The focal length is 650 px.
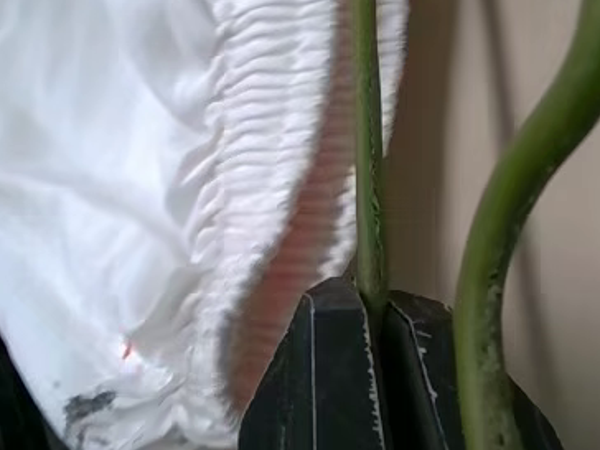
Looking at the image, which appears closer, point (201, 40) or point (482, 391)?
point (482, 391)

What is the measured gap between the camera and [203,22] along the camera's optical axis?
144 millimetres

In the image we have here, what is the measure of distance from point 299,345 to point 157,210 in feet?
0.315

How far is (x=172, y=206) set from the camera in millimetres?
154

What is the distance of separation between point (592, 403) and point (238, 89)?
90 millimetres

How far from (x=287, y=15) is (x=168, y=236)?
0.186 ft

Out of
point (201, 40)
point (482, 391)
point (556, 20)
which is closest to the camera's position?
point (482, 391)

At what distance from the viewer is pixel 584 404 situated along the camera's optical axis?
0.099 m

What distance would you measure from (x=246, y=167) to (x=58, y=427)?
0.281 ft

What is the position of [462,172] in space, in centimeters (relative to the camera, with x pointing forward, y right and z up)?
(11.4, 2.8, 0.9)

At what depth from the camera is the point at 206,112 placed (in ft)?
0.478

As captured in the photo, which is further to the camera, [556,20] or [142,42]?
[142,42]

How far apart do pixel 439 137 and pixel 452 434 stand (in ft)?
0.227

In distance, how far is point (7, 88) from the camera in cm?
23.4

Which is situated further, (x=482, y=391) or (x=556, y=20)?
(x=556, y=20)

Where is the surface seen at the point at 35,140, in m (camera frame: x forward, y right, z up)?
(0.213, -0.084, 0.027)

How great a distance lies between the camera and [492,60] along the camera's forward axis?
11.3 cm

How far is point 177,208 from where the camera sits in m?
0.152

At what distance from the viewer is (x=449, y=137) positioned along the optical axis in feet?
0.381

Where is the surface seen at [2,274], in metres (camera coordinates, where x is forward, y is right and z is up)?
(0.201, -0.090, -0.015)

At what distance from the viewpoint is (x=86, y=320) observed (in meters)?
0.172

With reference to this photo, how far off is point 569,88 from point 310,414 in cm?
3.7

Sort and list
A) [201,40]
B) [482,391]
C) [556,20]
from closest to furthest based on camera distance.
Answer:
[482,391] < [556,20] < [201,40]
